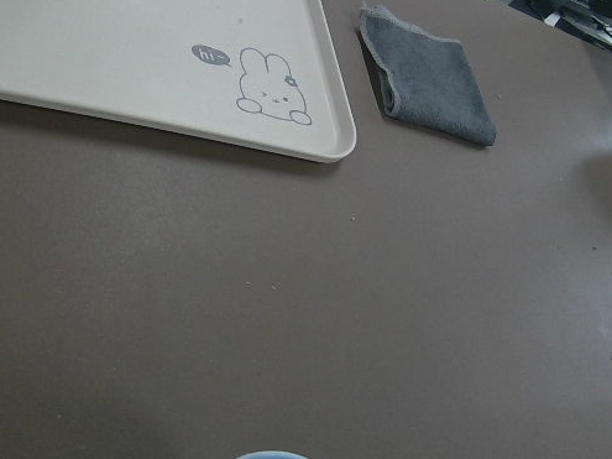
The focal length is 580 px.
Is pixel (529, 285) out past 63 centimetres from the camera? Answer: no
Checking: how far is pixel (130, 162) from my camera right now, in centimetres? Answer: approximately 31.0 centimetres
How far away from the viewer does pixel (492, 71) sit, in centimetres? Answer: approximately 60.7 centimetres
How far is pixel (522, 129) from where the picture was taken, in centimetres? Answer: approximately 57.8 centimetres
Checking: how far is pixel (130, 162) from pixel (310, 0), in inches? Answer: approximately 9.8 inches
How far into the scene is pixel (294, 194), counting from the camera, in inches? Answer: approximately 14.4 inches
